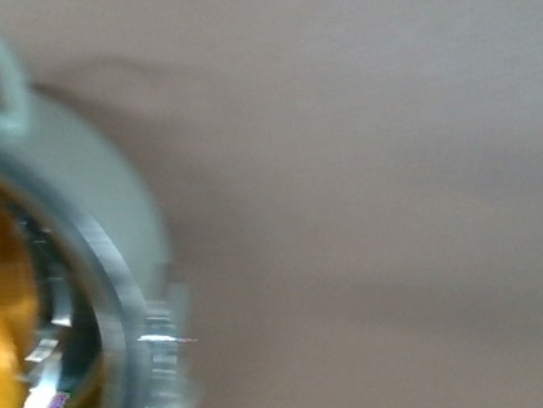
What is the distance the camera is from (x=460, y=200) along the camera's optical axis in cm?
38.7

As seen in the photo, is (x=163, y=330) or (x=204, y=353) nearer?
(x=163, y=330)

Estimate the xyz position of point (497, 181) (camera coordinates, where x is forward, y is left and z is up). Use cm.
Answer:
(38.6, -14.4, 1.4)

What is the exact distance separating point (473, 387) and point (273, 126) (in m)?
0.233

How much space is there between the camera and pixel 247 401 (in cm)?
40.5

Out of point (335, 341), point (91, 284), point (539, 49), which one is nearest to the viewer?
point (91, 284)

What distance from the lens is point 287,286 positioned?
388mm

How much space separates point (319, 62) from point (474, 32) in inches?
3.71

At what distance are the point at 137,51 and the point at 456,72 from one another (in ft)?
0.627

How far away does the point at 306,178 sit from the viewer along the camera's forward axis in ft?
1.223

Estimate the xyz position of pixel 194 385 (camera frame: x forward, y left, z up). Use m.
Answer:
(0.398, 0.053, -0.124)

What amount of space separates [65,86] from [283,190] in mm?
145

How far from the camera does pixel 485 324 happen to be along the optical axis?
0.410m

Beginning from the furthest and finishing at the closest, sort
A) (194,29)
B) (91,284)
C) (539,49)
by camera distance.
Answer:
(539,49) → (194,29) → (91,284)

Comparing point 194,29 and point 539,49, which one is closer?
point 194,29

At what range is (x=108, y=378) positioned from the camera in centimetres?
26.0

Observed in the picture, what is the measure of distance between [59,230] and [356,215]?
20.2 cm

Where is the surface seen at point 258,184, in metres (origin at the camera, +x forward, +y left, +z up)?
(0.370, 0.009, 0.012)

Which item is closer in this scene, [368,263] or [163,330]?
[163,330]

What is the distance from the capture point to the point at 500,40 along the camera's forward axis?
0.365 metres

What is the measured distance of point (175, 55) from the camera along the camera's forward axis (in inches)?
13.66

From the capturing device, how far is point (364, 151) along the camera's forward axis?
372mm
